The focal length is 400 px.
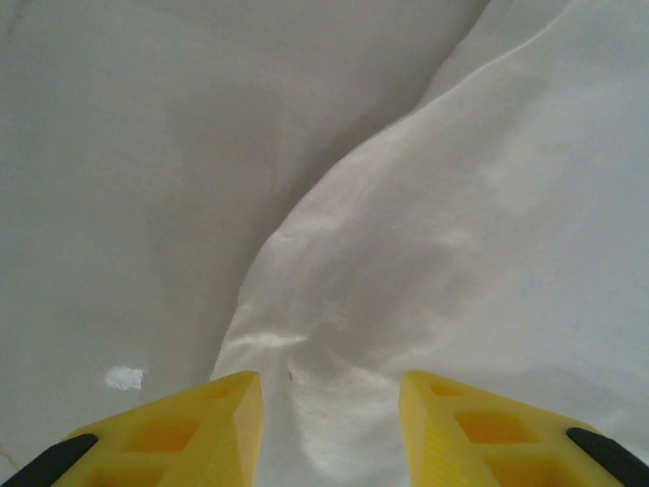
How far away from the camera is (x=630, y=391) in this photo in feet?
0.59

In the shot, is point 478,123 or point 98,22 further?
point 478,123

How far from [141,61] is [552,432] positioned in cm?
12.1

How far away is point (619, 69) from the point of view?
0.443 feet

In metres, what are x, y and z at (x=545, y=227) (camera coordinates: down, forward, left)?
(-0.006, 0.146, -0.081)

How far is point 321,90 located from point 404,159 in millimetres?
33

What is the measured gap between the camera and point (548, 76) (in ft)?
0.43

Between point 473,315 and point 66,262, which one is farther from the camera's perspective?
point 473,315

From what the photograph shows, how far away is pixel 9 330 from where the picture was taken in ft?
0.37

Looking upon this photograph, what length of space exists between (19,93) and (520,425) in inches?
5.25

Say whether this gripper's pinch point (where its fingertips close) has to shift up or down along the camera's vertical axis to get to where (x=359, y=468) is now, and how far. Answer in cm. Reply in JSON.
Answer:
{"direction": "down", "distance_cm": 5.4}

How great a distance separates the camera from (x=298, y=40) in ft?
0.36

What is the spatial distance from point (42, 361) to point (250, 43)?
111 mm

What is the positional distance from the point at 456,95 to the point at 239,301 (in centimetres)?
9.4

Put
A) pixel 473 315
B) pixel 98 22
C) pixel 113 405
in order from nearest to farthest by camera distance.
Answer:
pixel 98 22 → pixel 113 405 → pixel 473 315

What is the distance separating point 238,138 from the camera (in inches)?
4.47

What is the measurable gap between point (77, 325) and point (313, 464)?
0.10 meters

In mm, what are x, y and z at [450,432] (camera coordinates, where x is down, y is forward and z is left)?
(31, 64, -20)

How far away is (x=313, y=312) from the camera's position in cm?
13.4

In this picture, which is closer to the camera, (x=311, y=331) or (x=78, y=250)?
(x=78, y=250)

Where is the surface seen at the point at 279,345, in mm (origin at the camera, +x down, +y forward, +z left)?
(34, 134, 15)

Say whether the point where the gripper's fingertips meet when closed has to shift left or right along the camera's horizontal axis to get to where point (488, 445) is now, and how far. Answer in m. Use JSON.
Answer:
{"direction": "right", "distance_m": 0.023}

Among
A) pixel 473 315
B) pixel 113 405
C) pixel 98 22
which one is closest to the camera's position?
pixel 98 22

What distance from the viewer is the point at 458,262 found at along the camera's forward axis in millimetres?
141

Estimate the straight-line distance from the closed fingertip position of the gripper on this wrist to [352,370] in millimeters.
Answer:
52

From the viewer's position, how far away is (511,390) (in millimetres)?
163

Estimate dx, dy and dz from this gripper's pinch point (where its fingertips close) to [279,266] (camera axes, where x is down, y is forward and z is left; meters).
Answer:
(-0.027, 0.033, 0.016)
